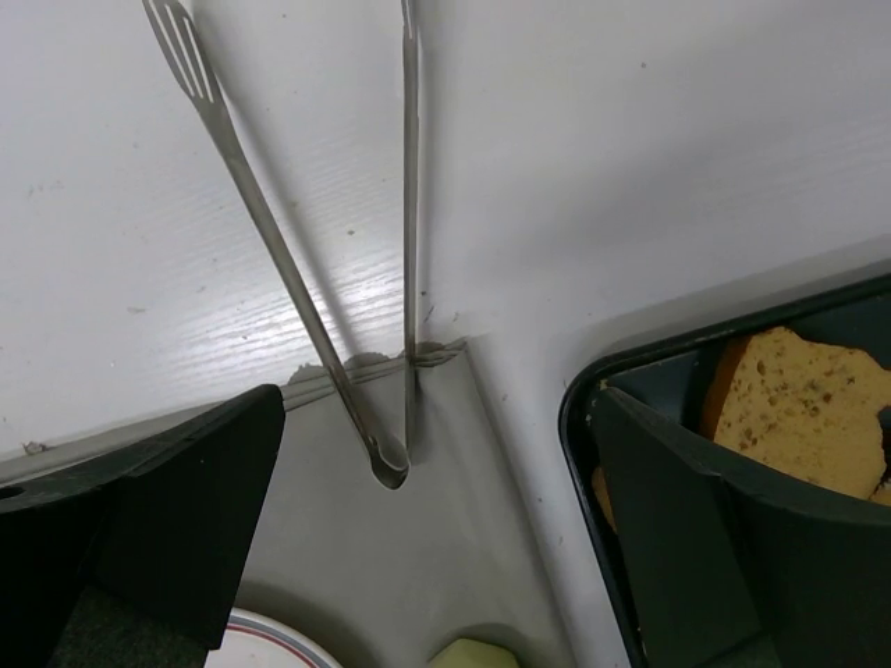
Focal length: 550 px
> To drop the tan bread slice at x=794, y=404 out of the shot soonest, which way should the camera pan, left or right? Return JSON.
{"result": "left"}
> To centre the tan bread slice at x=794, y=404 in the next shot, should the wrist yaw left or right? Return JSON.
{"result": "right"}
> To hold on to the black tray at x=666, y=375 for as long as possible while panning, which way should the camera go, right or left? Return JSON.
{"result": "right"}
